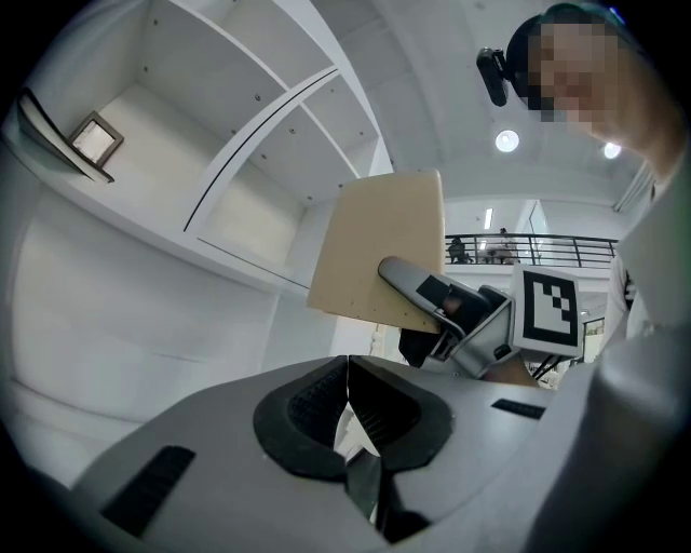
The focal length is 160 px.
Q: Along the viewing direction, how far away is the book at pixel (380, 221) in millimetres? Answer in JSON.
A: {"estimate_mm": 202}
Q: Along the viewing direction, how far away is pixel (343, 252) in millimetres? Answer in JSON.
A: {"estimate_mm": 211}
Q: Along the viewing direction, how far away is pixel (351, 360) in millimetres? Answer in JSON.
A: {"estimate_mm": 99}
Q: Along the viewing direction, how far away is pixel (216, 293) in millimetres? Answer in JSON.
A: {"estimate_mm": 334}
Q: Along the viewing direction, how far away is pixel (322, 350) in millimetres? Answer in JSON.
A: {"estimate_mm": 327}
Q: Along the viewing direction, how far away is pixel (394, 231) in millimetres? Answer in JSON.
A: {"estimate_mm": 190}
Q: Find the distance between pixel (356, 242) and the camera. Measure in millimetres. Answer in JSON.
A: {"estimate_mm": 207}
